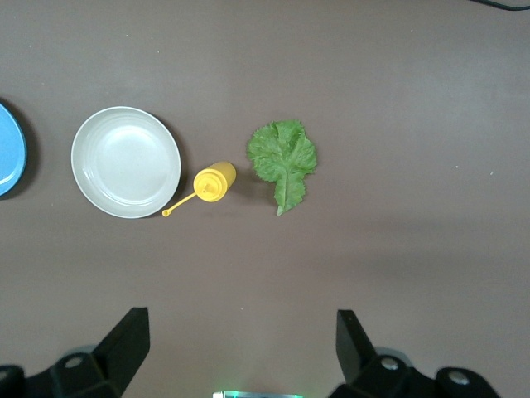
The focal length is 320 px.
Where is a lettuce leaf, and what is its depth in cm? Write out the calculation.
Position in the image: (280, 152)
Edges: (267, 125), (303, 194)
Size in the image = sqrt((303 - 267)^2 + (194 - 125)^2) = 78 px
Real size ≈ 13.8 cm
Distance from the camera = focal length * real size / size in the image = 320 * 13.8 / 78 = 56.6 cm
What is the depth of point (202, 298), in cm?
64.0
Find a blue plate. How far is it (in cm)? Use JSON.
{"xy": [13, 153], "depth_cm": 57.9}
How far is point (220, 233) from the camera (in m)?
0.611
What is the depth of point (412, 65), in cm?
53.9
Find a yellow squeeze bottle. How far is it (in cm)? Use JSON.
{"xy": [214, 180], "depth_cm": 43.6}
